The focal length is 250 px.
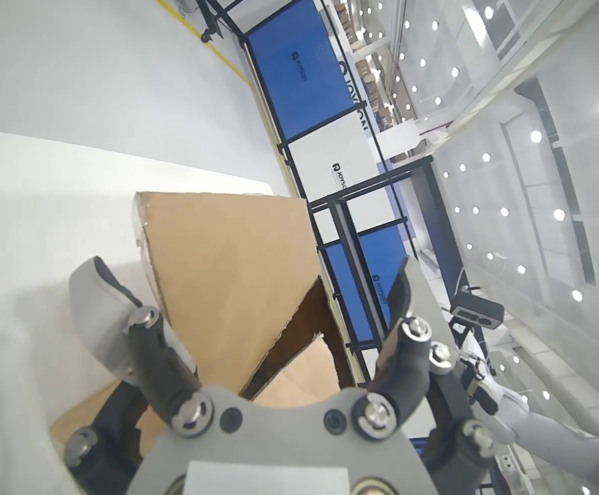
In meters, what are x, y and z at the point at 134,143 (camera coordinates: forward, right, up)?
(1.101, -0.795, 0.502)

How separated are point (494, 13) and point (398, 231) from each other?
358.7 centimetres

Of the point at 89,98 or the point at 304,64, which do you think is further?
the point at 304,64

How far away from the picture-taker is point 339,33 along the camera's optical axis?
111.74 inches

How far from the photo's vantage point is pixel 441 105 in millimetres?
4607

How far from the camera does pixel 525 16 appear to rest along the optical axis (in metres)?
3.035

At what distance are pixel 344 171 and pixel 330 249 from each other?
38.45 inches

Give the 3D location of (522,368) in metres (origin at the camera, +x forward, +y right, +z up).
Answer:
(4.421, 4.140, -2.227)

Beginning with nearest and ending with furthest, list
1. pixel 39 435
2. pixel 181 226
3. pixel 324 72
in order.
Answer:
1. pixel 181 226
2. pixel 39 435
3. pixel 324 72

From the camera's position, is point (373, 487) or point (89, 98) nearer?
point (373, 487)

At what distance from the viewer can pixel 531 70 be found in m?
3.317

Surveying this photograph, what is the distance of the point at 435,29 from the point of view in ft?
13.115

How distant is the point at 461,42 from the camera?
372.1cm

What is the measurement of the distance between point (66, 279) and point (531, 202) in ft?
18.950

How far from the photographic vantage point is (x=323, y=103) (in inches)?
113.98

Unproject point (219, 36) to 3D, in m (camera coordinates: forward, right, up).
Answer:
(2.455, -0.844, 2.254)

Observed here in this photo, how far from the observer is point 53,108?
784mm

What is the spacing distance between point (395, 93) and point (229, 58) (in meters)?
3.629

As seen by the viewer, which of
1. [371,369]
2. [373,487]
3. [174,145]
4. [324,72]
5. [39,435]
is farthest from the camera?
[371,369]

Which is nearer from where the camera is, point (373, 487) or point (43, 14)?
point (373, 487)

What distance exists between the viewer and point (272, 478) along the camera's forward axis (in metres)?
0.048

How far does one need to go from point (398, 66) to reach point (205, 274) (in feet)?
19.864

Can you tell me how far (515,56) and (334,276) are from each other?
3961 millimetres
